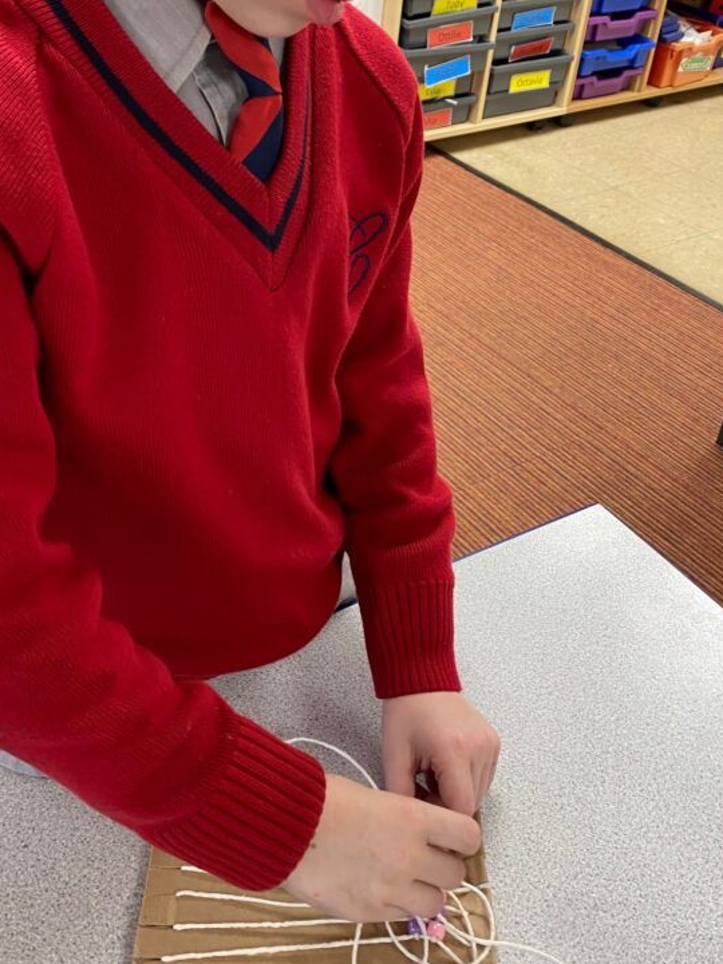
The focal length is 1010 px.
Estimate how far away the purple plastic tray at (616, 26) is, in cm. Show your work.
Edges: (586, 26), (655, 19)
True size ≈ 23.6 cm
Size in pixels = √((655 - 586)² + (26 - 19)²) = 69 px
Depth = focal length × true size / size in pixels = 1010 × 23.6 / 69 = 345.4 cm
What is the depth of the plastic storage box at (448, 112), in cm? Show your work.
Edges: (422, 111), (474, 104)
True size ≈ 16.2 cm
Size in pixels = √((474 - 422)² + (111 - 104)²) = 52 px
Depth = focal length × true size / size in pixels = 1010 × 16.2 / 52 = 314.7 cm
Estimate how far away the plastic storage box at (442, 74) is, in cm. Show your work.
Edges: (407, 60), (491, 49)
True size ≈ 25.0 cm
Size in pixels = √((491 - 407)² + (60 - 49)²) = 85 px
Depth = focal length × true size / size in pixels = 1010 × 25.0 / 85 = 297.1 cm
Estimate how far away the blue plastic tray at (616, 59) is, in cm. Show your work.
Edges: (580, 59), (651, 50)
True size ≈ 24.8 cm
Size in pixels = √((651 - 580)² + (59 - 50)²) = 72 px
Depth = focal length × true size / size in pixels = 1010 × 24.8 / 72 = 347.9 cm
